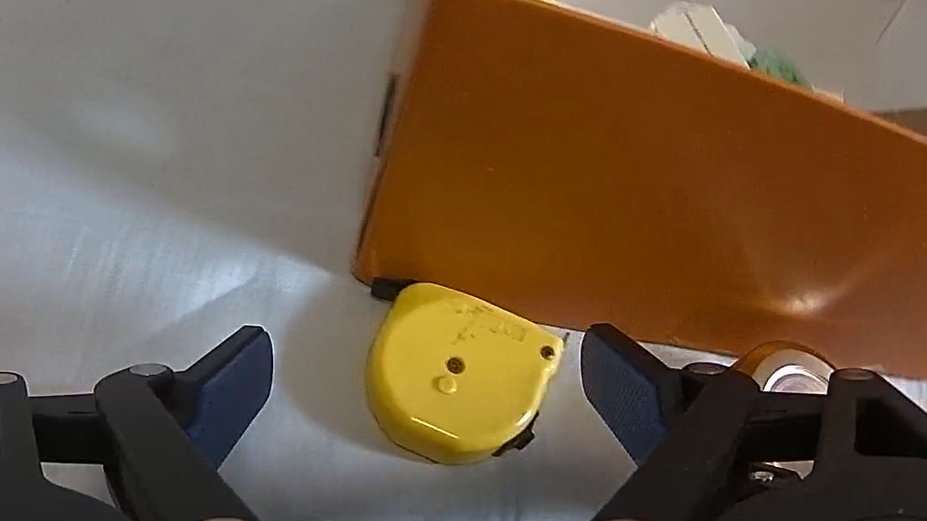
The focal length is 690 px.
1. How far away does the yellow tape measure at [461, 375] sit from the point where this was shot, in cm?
18.5 centimetres
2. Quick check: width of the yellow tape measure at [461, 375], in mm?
50 millimetres
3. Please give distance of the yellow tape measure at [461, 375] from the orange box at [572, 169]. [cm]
6.5 centimetres
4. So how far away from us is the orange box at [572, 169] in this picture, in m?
0.171 metres
